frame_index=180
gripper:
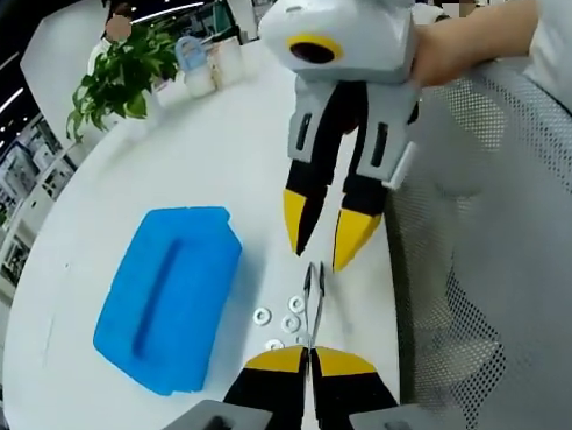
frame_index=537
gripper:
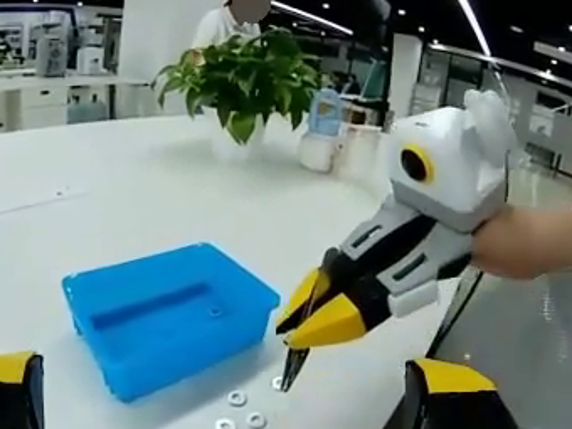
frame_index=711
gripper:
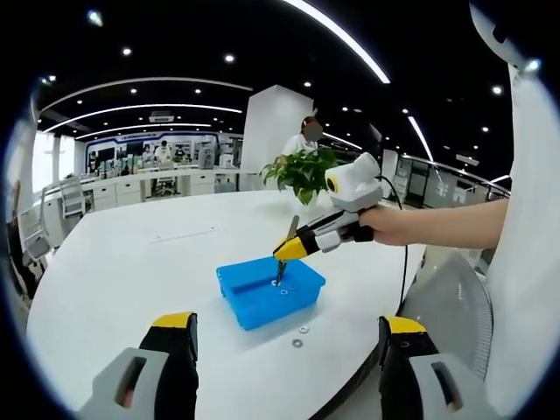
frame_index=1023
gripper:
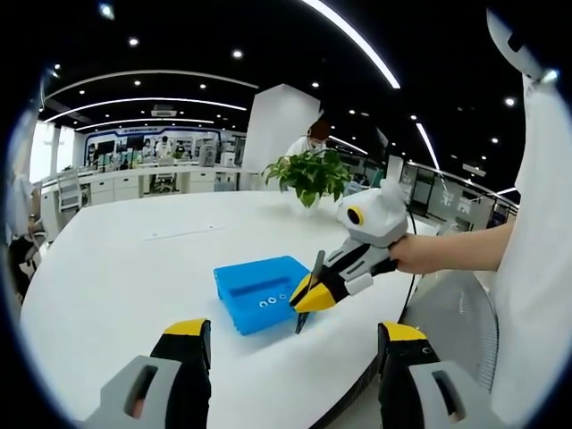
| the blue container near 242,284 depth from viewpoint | 0.340 metres |
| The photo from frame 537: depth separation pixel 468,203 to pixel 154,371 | 0.045 metres |
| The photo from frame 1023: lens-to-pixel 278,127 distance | 2.607 metres |
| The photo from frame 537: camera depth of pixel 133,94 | 2.919 metres |
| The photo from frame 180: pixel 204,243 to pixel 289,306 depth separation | 0.069 metres |
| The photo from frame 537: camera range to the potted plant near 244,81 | 0.705 metres |
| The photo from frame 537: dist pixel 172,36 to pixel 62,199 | 2.448 metres |
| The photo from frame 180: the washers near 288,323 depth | 0.189 metres |
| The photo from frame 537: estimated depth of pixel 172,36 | 2.460 metres |
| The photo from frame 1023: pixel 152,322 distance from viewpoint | 0.206 metres |
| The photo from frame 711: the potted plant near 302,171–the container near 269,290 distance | 0.545 metres |
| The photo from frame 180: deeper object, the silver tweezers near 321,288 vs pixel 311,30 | The silver tweezers near 321,288 |
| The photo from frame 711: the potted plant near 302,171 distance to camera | 0.752 metres |
